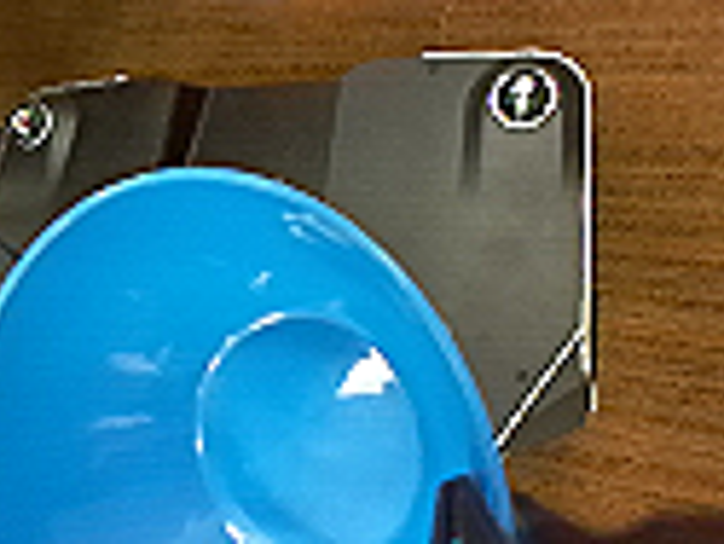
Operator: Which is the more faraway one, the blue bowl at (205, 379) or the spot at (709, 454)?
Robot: The spot at (709, 454).
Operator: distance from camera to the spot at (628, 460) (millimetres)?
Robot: About 607 millimetres.
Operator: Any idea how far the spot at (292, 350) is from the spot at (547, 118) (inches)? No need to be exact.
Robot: About 13 inches.
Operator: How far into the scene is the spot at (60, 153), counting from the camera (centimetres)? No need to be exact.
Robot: About 61 centimetres.
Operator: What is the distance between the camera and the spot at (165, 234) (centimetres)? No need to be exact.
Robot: About 17 centimetres.
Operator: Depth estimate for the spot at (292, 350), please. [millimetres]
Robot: About 184 millimetres.
